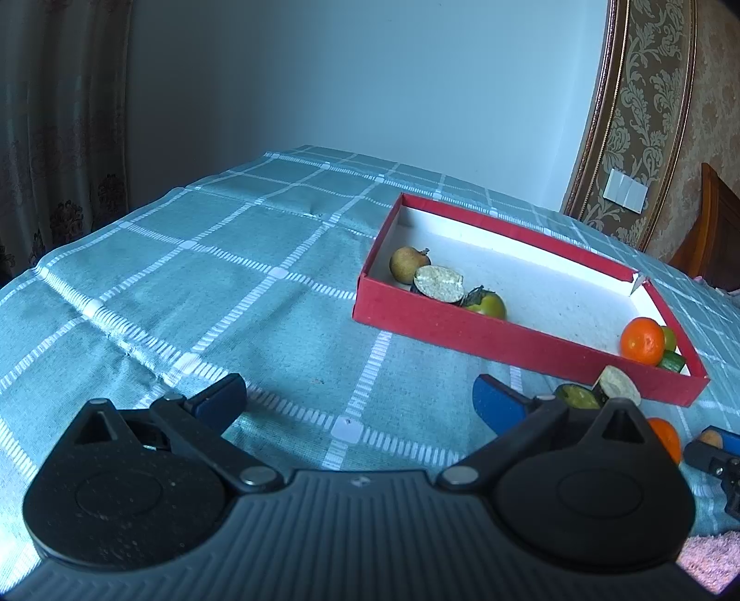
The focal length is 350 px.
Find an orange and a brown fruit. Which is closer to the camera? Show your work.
Orange: pixel (643, 339), depth: about 20.4 cm
Brown fruit: pixel (407, 259), depth: about 25.4 cm
Depths: 20.4 < 25.4
Closer to the camera: orange
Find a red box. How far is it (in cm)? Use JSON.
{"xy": [571, 299], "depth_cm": 30.0}
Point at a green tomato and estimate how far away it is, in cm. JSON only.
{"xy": [491, 305], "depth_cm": 20.3}
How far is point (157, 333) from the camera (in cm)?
17.7
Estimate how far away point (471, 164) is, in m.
0.81
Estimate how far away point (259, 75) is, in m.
0.70
